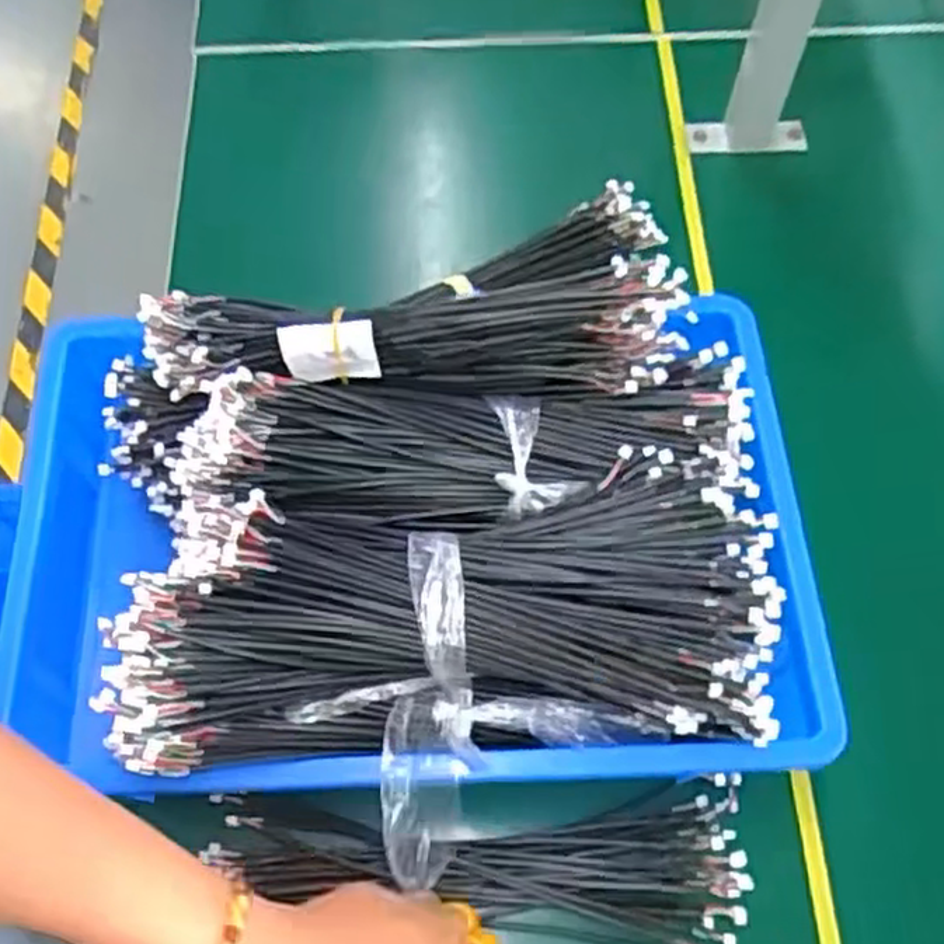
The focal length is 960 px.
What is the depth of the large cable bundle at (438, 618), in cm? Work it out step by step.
Endpoints: (107, 644), (778, 600)
Actual span ≈ 34.2 cm
Apparent span = √((778 − 107)² + (644 − 600)²) = 672 px
Distance from the camera = focal length × actual span / apparent span = 960 × 34.2 / 672 = 48.9 cm
